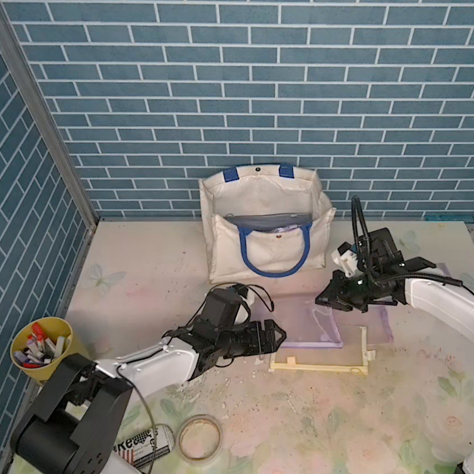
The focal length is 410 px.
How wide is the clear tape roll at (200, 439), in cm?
9.1
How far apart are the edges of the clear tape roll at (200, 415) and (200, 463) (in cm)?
9.0
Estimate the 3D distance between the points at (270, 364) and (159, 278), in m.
0.390
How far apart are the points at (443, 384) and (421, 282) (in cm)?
39.3
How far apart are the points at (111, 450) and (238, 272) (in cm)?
63.4
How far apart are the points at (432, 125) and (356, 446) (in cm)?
77.6
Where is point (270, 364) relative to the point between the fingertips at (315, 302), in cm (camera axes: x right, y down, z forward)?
-10.2, 14.5, 2.5
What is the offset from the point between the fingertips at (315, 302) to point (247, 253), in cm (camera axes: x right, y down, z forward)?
-15.4, -10.8, 5.1
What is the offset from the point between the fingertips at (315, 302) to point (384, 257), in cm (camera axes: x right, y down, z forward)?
10.8, -10.1, -16.1
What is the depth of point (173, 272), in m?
1.114
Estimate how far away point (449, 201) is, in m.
1.234
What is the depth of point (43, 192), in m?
1.016
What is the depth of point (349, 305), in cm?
82.9
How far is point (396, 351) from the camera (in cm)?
96.3
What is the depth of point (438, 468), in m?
0.812
